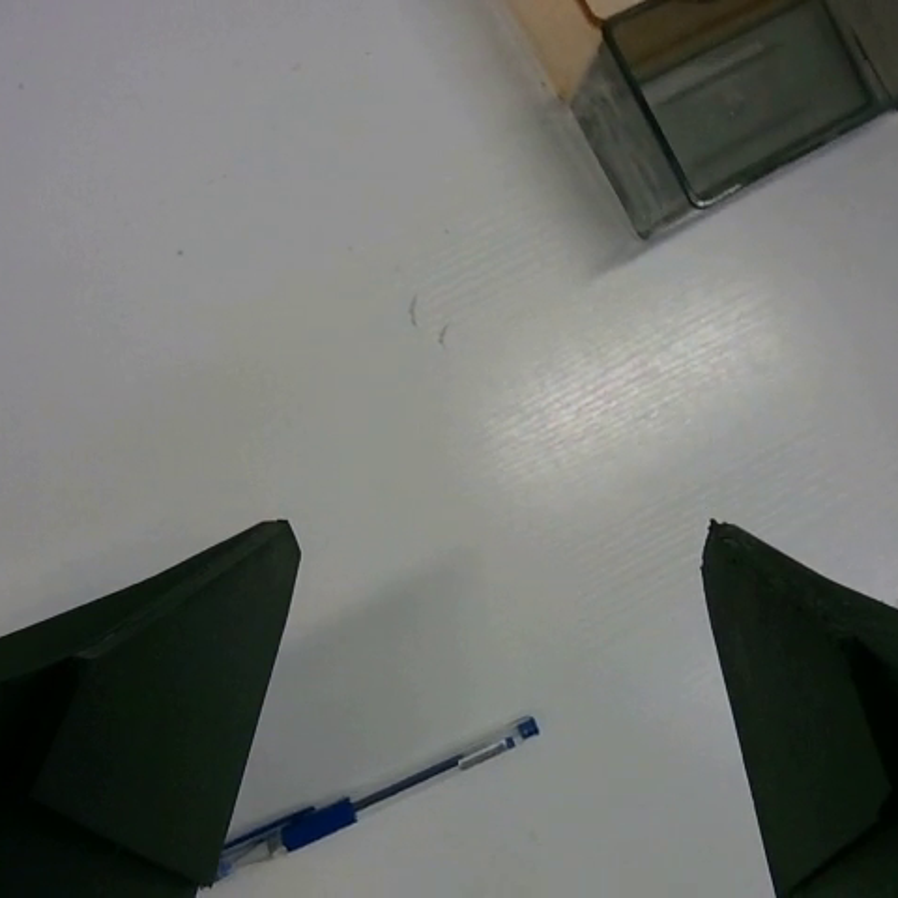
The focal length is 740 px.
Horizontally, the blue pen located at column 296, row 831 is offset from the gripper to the left.
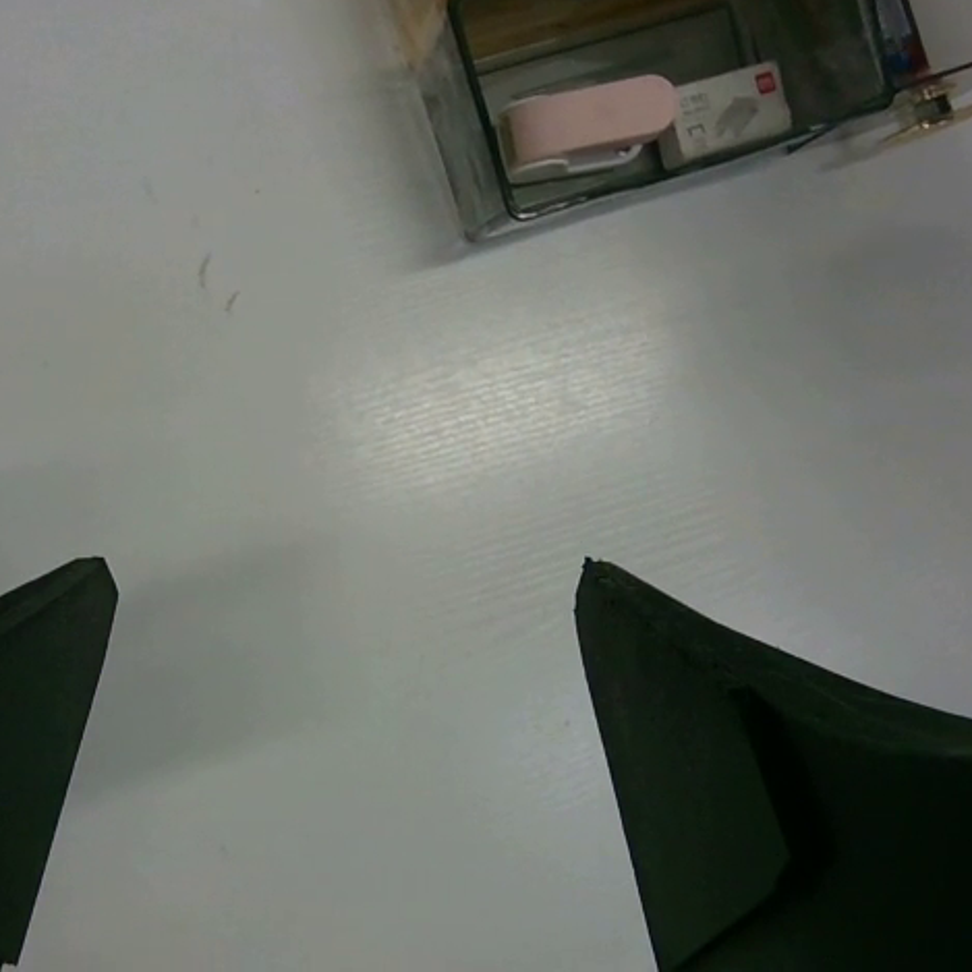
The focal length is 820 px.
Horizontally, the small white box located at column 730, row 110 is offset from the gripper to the right.
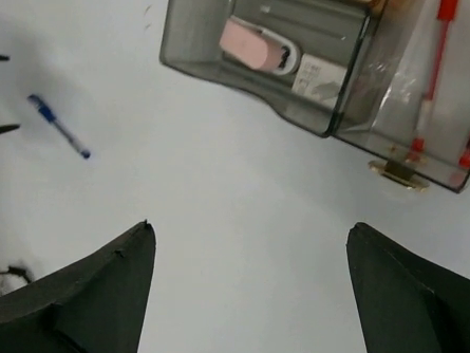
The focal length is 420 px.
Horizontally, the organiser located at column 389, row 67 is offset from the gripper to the right.
